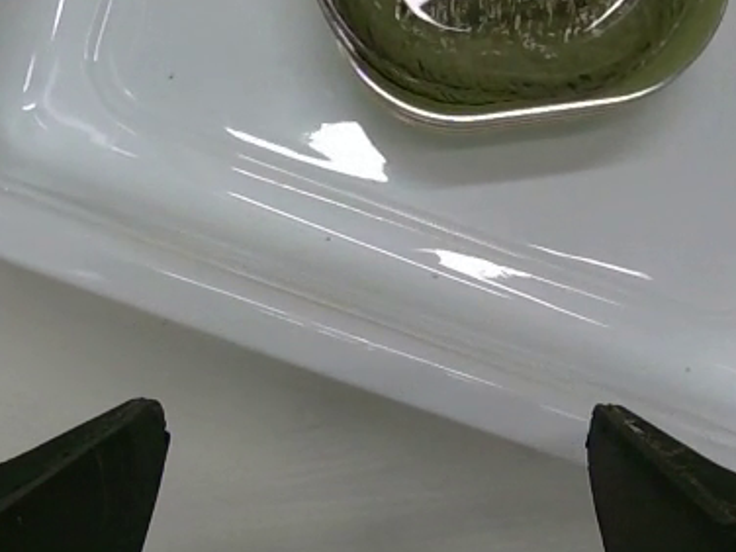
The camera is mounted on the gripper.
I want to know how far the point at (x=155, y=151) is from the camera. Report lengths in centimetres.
33.1

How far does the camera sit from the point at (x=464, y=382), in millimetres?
182

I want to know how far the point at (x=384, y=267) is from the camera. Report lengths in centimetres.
32.5

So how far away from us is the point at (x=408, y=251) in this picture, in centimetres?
32.5

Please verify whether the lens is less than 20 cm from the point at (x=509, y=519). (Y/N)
N

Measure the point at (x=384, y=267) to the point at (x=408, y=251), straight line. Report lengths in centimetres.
1.2

